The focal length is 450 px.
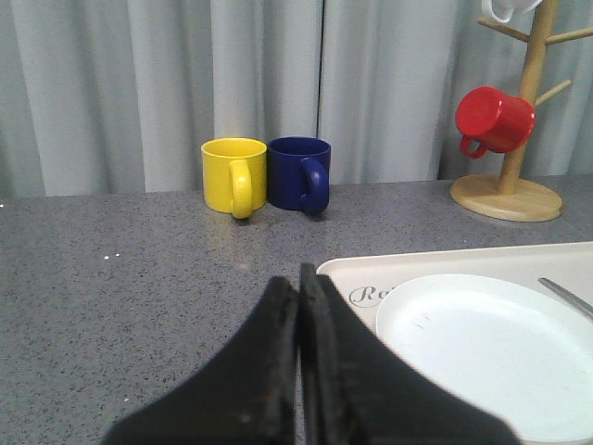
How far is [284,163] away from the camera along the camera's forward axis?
60.2 centimetres

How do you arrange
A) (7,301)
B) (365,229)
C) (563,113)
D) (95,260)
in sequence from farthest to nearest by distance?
(563,113) → (365,229) → (95,260) → (7,301)

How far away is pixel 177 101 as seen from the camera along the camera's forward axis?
2.124 ft

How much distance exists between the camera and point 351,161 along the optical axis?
71.5 centimetres

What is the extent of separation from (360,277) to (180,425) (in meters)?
0.428

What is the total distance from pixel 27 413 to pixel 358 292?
0.943ft

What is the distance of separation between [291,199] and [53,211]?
320mm

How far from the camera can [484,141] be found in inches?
22.45

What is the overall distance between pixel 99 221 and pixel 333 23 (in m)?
0.399

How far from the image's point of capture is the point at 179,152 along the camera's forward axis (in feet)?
2.211

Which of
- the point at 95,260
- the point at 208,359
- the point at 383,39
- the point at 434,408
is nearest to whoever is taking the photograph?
the point at 434,408

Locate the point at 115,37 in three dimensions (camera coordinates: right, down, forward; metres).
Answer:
(-0.251, -0.227, 0.632)

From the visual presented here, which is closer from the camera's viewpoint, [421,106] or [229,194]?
[229,194]

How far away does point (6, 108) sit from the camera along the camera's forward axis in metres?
0.643

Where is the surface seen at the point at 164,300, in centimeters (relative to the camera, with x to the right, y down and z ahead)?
(-12.7, 9.4, 43.6)

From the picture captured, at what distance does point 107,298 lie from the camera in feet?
1.438

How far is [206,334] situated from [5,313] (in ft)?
0.622

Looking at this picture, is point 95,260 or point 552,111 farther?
point 552,111

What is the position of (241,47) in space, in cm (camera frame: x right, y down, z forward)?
(-7.7, -21.1, 62.3)

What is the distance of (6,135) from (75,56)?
0.540 ft

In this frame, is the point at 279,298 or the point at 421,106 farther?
the point at 421,106

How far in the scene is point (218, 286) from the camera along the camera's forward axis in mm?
460

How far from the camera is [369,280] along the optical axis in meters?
0.471
